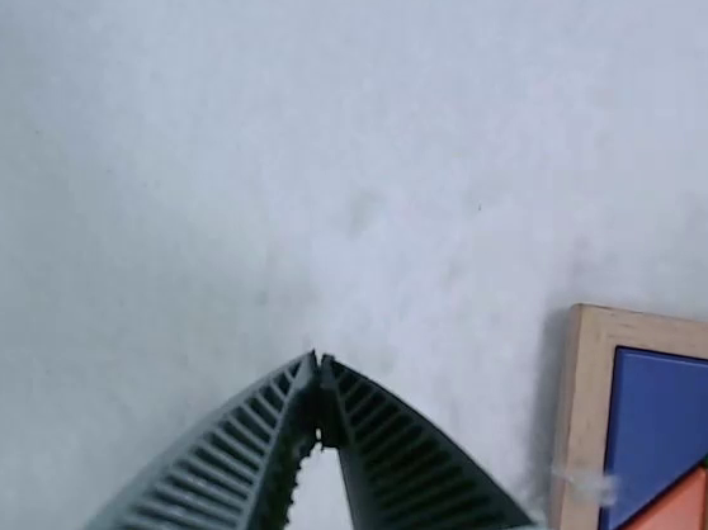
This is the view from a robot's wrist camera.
Range to the surface at (687, 471)?
about 141 mm
So how far away from us is the surface at (702, 424) in this picture?
about 142 mm
Estimate the camera's range to the tray at (579, 411).
about 143 mm
Does the surface at (42, 302) lie beyond 81 mm of the camera? Yes or no?
yes
How far is the tray at (579, 411) to the surface at (9, 365)?
about 149 mm
what is distance of the surface at (551, 60) to the camera
about 163 mm
